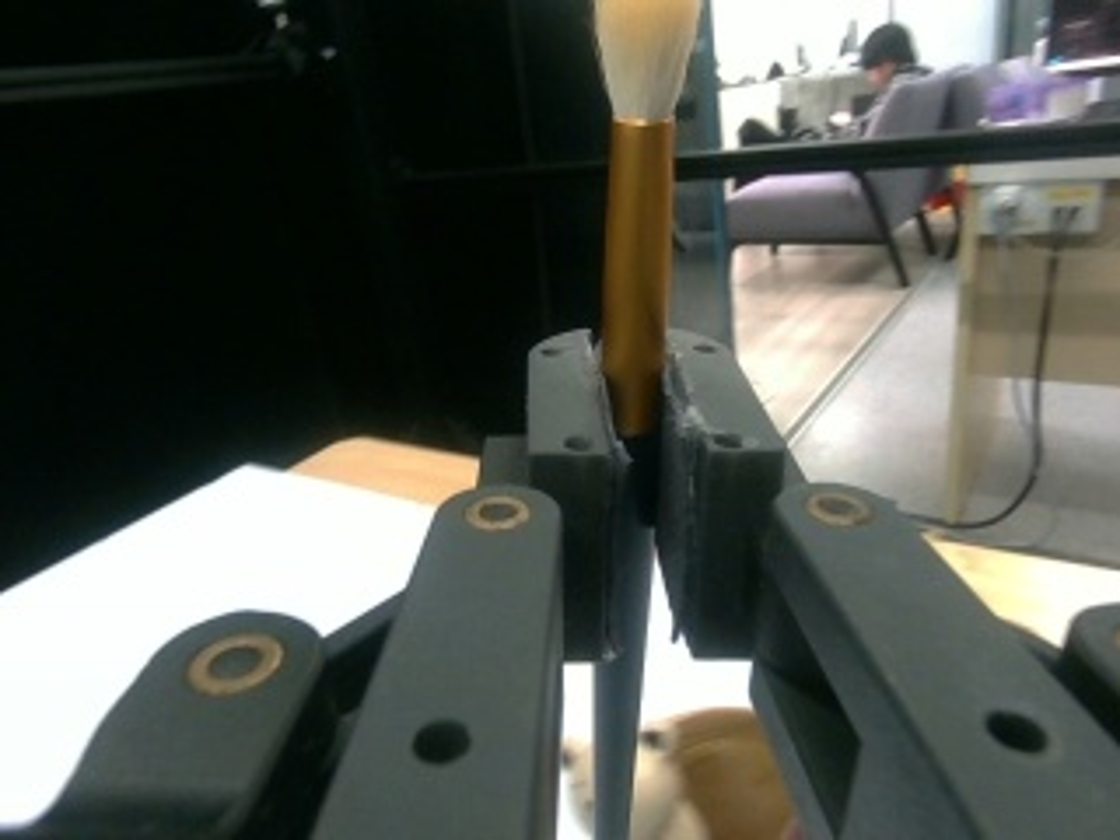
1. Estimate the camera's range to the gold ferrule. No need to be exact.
Roughly 4in from the viewpoint.
